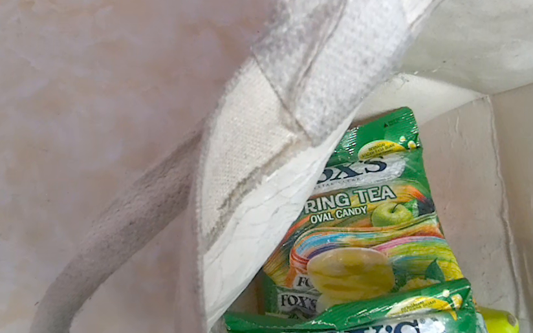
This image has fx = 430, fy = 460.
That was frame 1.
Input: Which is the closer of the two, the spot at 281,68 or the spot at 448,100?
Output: The spot at 281,68.
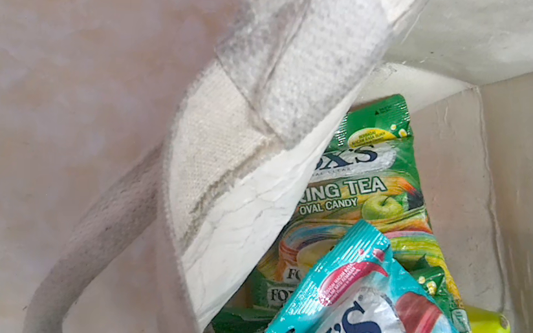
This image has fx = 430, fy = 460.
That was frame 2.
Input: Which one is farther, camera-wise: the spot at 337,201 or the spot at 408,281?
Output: The spot at 337,201.
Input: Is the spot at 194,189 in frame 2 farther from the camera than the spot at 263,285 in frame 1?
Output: Nope.
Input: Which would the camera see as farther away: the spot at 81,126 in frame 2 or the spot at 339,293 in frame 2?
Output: The spot at 81,126 in frame 2.
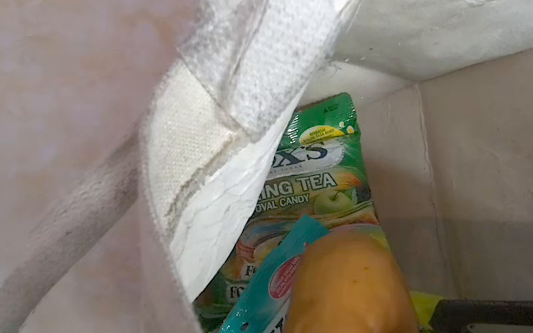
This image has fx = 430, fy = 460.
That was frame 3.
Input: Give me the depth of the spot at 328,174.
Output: ~29.8 cm.
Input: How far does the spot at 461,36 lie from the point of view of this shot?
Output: ~22.2 cm.
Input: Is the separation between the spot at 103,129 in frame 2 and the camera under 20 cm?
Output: Nope.
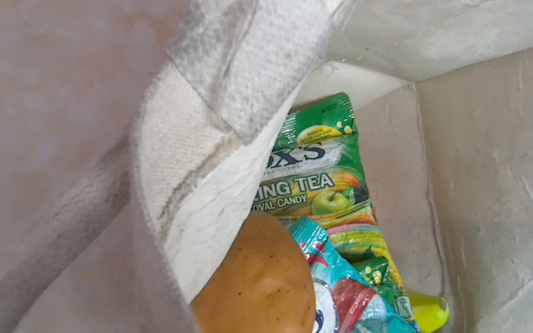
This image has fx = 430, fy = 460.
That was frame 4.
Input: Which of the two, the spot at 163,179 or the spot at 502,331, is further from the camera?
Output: The spot at 502,331.
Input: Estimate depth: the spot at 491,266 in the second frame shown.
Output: ~29.7 cm.
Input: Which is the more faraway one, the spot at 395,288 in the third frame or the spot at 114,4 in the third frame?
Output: The spot at 114,4 in the third frame.
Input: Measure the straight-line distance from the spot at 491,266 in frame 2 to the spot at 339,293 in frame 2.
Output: ~12.8 cm.
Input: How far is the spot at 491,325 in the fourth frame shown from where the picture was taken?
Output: ~28.2 cm.
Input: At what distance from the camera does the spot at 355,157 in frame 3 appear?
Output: ~31.0 cm.
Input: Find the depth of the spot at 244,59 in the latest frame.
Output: ~10.0 cm.
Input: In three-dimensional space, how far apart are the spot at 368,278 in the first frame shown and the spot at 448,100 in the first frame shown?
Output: ~13.1 cm.
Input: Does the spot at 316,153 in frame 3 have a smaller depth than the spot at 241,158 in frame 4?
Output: Nope.
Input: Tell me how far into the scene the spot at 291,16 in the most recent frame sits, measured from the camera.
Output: ~10.4 cm.
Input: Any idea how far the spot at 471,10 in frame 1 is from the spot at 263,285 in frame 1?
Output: ~18.2 cm.
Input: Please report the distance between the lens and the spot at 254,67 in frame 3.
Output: ~10.0 cm.
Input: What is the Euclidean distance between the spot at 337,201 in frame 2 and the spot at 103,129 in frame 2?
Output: ~18.9 cm.
